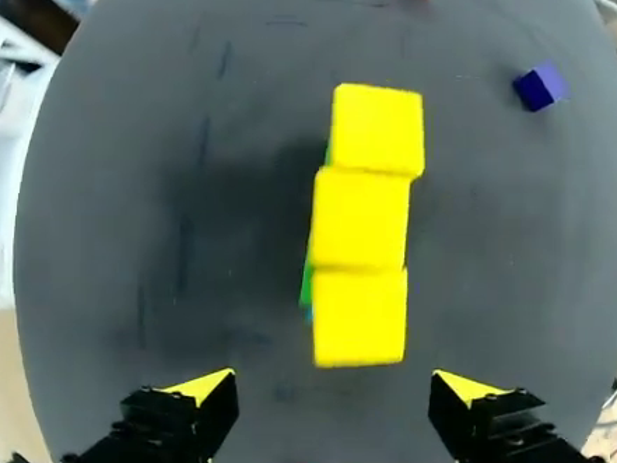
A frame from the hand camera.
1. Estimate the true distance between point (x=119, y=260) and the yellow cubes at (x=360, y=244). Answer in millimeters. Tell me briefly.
The distance from point (x=119, y=260) to the yellow cubes at (x=360, y=244) is 180 millimeters.
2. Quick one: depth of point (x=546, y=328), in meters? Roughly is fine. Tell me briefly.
Point (x=546, y=328) lies at roughly 0.17 meters from the camera.
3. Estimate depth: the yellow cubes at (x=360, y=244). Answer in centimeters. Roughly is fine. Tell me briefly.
The estimated depth of the yellow cubes at (x=360, y=244) from the camera is 9 centimeters.
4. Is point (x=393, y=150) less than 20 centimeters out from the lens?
Yep
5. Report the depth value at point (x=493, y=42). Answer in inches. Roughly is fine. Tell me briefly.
Point (x=493, y=42) lies at roughly 7 inches from the camera.
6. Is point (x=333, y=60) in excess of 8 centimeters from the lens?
Yep
